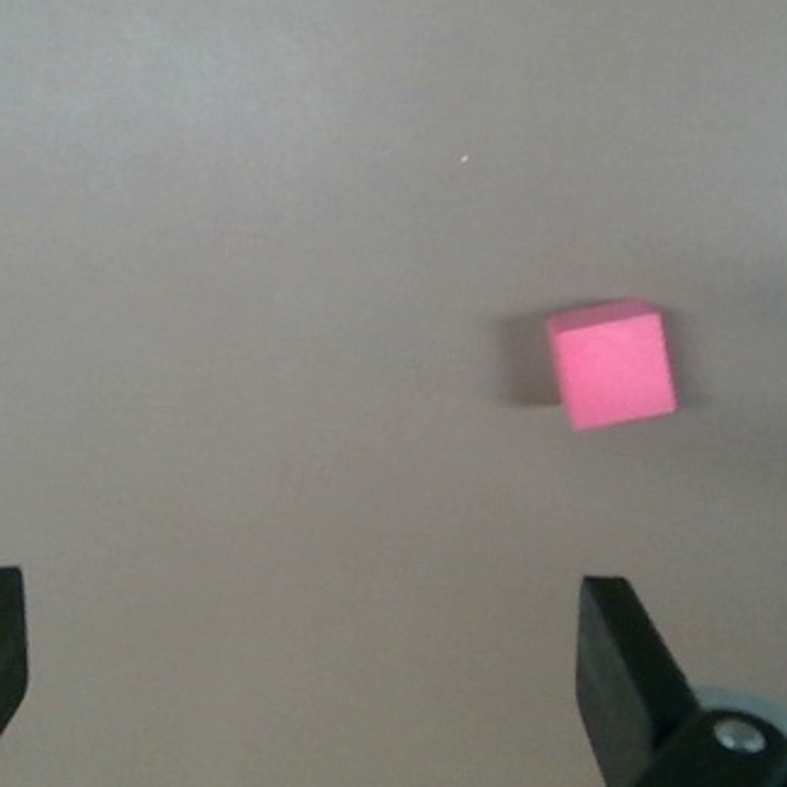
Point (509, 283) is 0.0 centimeters above the table.
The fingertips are 45.1 centimeters off the table.
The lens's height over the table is 60.6 centimeters.
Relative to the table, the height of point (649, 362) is 5.9 centimeters.
